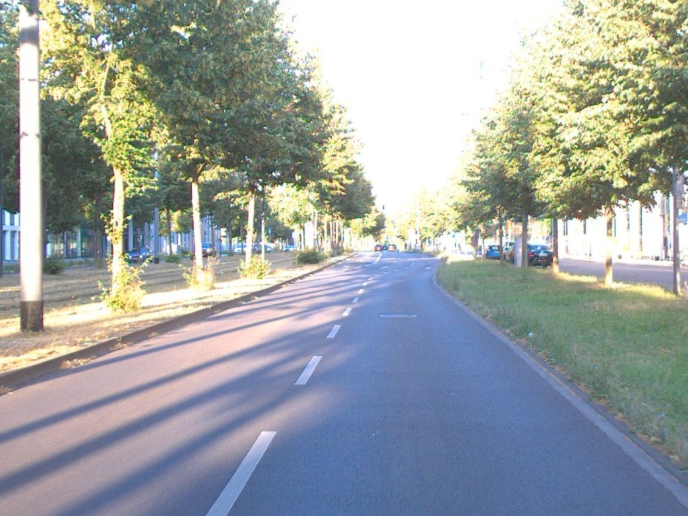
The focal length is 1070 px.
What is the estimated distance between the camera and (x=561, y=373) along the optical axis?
43.2ft

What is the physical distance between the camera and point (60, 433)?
9254 mm

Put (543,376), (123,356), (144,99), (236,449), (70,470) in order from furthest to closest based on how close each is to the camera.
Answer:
(144,99)
(123,356)
(543,376)
(236,449)
(70,470)

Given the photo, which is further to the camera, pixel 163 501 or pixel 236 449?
pixel 236 449

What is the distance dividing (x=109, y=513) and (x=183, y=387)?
5.78 metres

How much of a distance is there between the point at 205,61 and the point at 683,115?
9.70 m

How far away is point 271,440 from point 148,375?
202 inches

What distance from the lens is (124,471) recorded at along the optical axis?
25.5 feet

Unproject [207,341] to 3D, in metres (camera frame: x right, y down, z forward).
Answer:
(-2.28, 1.33, 18.07)

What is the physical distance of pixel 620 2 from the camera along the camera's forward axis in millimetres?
20710

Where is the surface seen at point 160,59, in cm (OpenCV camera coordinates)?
(-363, -378, 2147)

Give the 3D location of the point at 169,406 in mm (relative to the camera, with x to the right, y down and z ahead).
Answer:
(-1731, 1409, 10789)

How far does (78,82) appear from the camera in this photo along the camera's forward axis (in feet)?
75.9

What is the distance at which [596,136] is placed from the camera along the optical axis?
21.7 m

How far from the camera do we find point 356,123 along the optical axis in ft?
233

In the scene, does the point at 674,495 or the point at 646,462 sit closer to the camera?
the point at 674,495

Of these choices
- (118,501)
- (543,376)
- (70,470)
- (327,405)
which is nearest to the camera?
(118,501)

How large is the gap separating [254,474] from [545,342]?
9.10 meters

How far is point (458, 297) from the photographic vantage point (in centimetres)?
3314

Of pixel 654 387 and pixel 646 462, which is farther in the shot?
pixel 654 387

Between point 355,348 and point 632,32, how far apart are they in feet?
29.0

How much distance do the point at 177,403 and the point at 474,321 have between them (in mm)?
12840

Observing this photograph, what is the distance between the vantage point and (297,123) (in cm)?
3983
